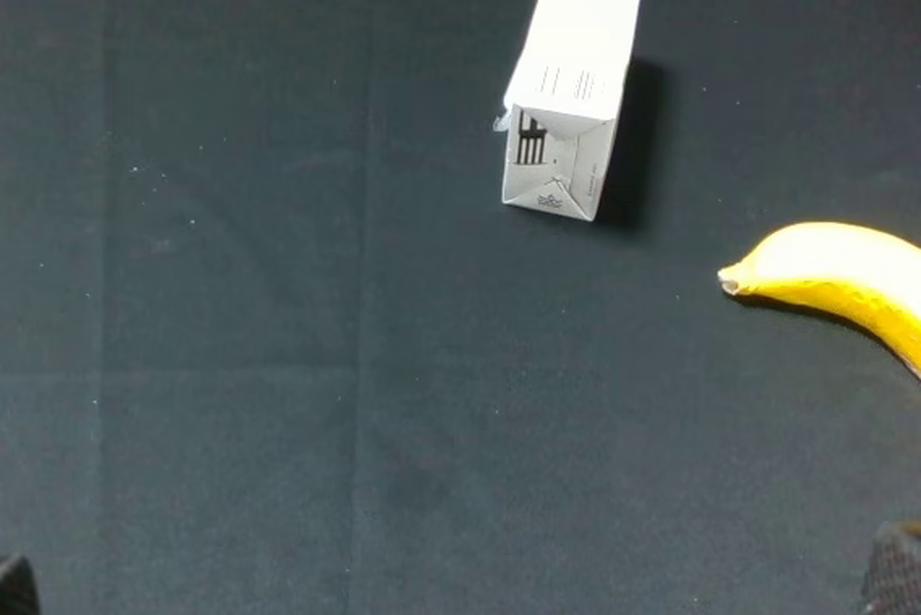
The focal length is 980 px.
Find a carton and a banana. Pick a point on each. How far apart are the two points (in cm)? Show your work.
Carton: at (565, 106), depth ≈ 38.6 cm
Banana: at (840, 284), depth ≈ 39.4 cm
Difference across the image ≈ 13.0 cm
Depth difference = 39.4 − 38.6 = 0.8 cm
Total distance = √(difference across the image² + depth difference²) = √(13.0² + 0.8²) = 13.0 cm
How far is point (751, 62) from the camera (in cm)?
48.6
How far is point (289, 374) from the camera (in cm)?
39.8
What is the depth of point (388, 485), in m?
0.37
